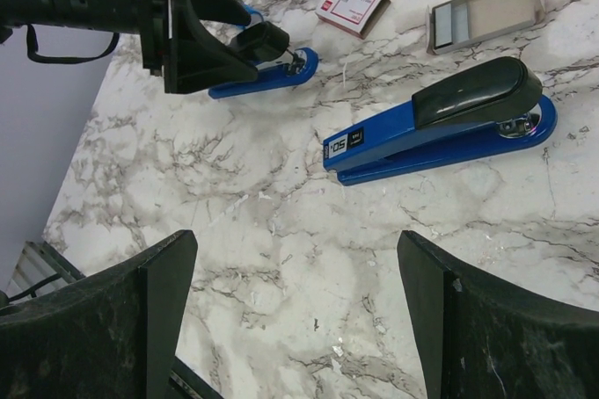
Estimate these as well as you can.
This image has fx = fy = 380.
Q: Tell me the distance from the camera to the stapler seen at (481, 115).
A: Around 0.210 m.
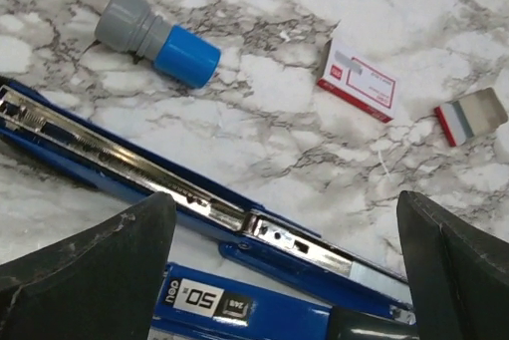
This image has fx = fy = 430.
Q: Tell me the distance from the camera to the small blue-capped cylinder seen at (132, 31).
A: Around 0.230 m.
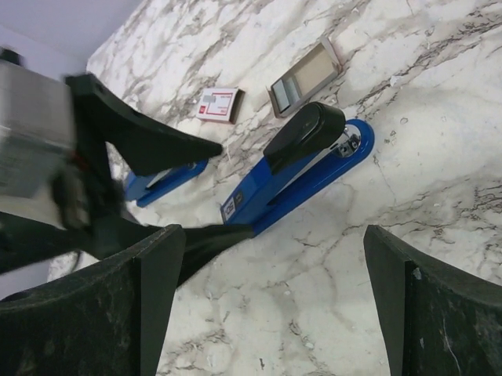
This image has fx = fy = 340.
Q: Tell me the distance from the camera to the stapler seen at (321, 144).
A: Around 0.243 m.
